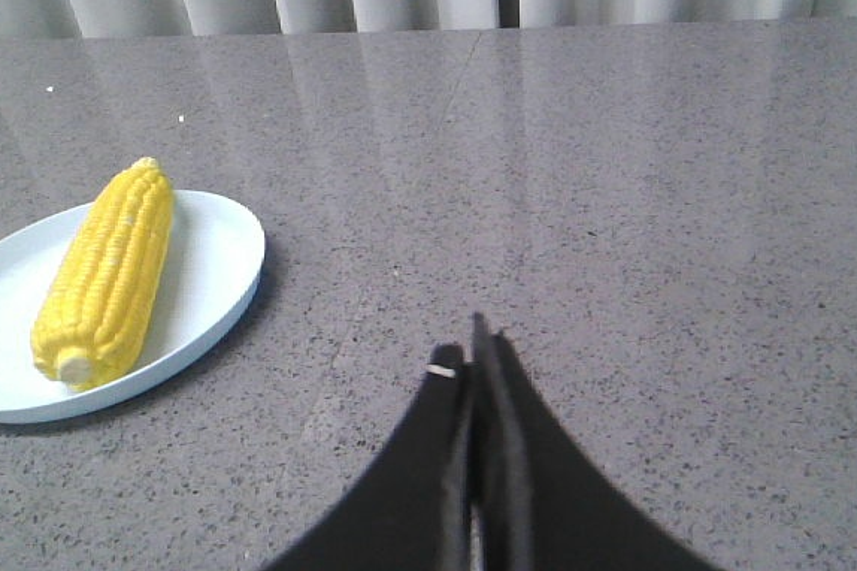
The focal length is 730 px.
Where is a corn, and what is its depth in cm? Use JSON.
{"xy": [108, 272], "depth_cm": 37.2}
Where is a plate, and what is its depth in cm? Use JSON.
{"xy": [215, 260], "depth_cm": 44.0}
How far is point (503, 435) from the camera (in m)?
0.084
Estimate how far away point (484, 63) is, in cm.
67.6
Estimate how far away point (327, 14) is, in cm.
80.6
